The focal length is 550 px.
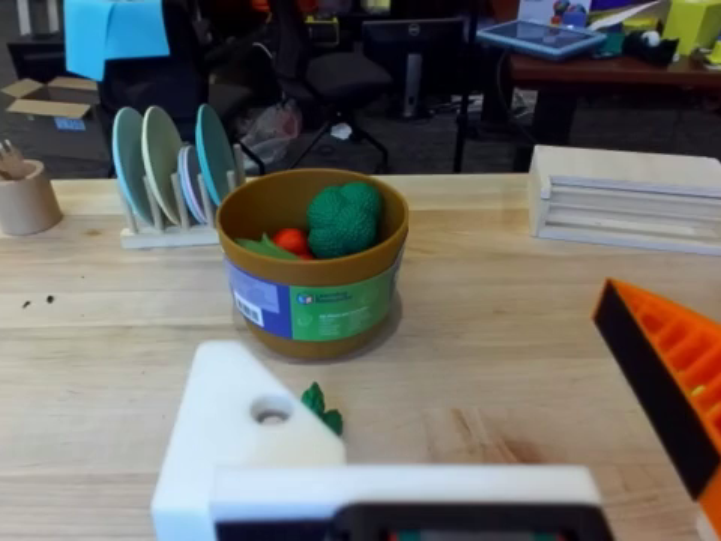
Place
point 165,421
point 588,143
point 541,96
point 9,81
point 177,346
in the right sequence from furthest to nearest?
point 9,81 > point 588,143 > point 541,96 > point 177,346 > point 165,421

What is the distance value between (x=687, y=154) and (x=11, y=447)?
10.458 feet

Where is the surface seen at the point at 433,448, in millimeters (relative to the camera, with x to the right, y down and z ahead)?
(46, 113, 348)

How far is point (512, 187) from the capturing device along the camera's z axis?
2.114 ft

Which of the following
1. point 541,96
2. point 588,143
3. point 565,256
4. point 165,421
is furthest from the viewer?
point 588,143

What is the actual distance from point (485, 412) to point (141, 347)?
26.2cm

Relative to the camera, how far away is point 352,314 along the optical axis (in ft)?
1.25

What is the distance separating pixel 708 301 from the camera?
47.2 cm

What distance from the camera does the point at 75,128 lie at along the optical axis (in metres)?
2.80

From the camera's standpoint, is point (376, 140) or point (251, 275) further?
point (376, 140)

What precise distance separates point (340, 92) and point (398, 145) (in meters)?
0.72

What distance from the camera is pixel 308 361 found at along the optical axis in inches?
16.12

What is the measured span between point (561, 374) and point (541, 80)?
123.0 cm

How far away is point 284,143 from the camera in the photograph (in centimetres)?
288.1

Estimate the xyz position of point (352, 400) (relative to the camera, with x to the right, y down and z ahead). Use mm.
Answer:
(-6, 90, 378)

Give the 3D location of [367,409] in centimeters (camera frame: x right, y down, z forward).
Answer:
(0.5, 9.5, 37.2)

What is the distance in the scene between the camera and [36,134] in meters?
2.97

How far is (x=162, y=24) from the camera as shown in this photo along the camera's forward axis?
1679 millimetres

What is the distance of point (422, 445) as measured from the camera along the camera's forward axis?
0.35m

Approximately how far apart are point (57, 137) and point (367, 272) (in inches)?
123.66

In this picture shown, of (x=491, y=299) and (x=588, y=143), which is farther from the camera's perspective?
(x=588, y=143)

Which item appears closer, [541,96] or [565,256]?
[565,256]

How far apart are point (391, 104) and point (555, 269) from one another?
10.073 ft
